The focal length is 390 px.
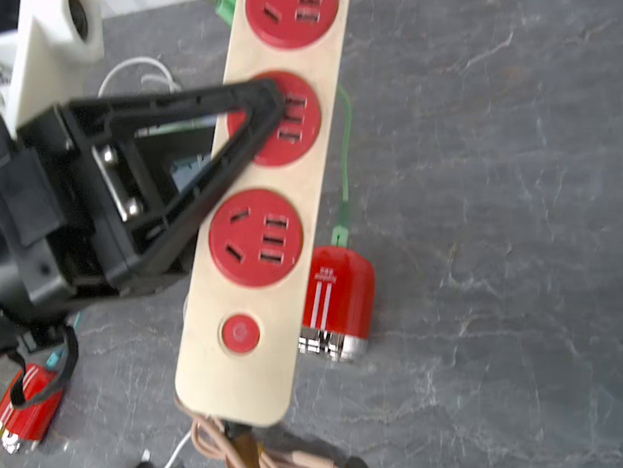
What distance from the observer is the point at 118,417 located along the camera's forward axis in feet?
0.999

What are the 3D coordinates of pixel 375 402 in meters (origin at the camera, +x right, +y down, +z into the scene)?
(0.039, 0.102, 0.255)

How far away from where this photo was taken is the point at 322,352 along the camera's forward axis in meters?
0.268

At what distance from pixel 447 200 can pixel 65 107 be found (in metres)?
0.252

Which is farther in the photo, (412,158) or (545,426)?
(412,158)

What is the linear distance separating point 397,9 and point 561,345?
12.13 inches

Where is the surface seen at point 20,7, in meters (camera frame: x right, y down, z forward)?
(-0.122, -0.089, 0.150)

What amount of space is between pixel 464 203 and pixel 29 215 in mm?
268

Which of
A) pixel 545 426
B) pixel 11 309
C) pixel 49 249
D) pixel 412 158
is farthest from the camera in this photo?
pixel 412 158

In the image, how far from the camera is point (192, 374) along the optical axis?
0.135m

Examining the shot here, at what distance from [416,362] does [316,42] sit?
18.8cm

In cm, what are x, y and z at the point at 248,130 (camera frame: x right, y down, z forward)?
(-2.4, -3.5, 14.5)

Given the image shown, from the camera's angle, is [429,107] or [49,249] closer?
[49,249]

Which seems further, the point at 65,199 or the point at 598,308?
the point at 598,308

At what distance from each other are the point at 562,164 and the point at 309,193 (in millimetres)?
213

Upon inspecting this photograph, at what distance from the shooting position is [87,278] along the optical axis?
0.120 metres

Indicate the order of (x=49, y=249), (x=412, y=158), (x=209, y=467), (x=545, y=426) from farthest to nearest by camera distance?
(x=412, y=158)
(x=209, y=467)
(x=545, y=426)
(x=49, y=249)

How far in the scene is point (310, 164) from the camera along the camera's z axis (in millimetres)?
152

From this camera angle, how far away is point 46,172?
4.56 inches

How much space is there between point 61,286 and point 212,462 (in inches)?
8.29

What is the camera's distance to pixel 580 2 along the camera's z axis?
1.117 feet

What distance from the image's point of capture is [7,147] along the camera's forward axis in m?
0.116

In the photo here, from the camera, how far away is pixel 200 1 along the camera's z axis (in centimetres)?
54.3
